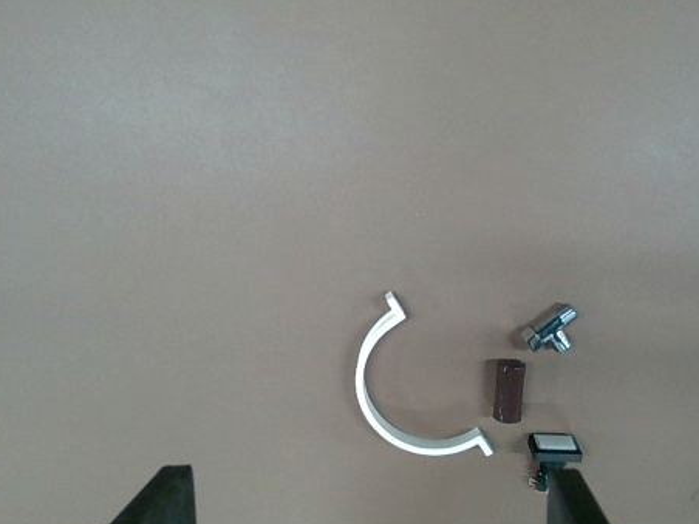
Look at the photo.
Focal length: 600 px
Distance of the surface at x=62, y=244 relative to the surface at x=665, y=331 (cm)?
Roughly 62.6 cm

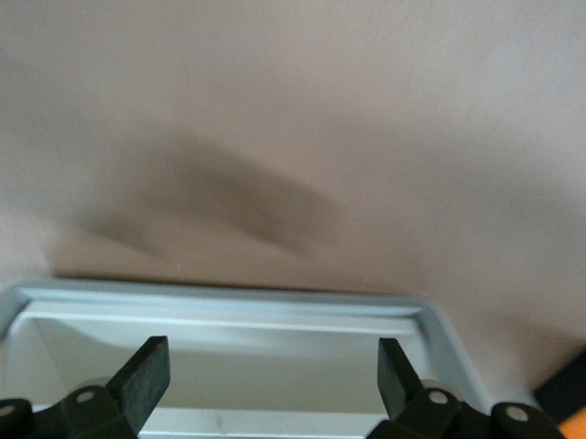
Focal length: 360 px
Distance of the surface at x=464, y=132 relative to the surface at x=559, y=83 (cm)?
Roughly 4.7 cm

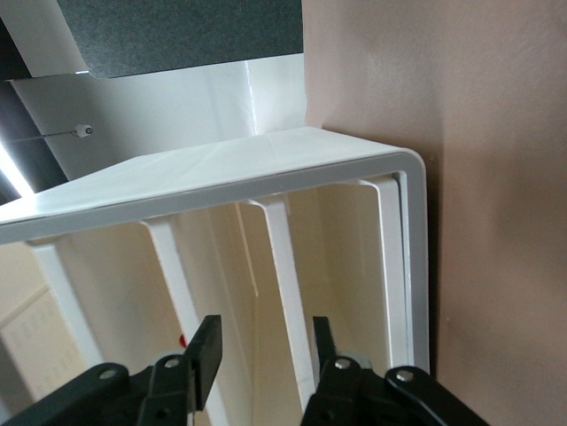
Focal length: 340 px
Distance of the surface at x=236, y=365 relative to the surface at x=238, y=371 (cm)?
Roughly 0.9 cm

